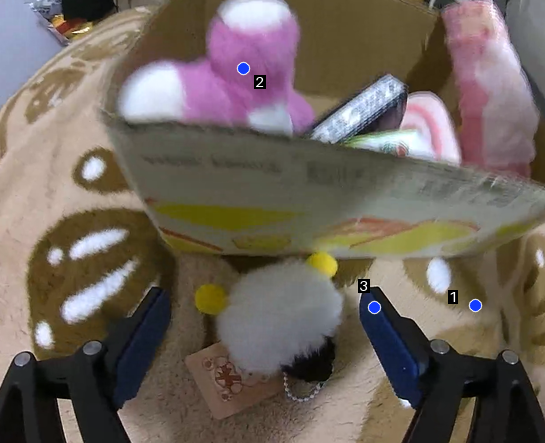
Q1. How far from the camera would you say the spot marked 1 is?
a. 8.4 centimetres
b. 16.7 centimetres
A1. b

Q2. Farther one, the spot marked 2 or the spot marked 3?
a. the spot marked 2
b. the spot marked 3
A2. b

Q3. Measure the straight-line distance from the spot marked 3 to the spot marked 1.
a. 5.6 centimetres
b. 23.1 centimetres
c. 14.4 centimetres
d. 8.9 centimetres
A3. c

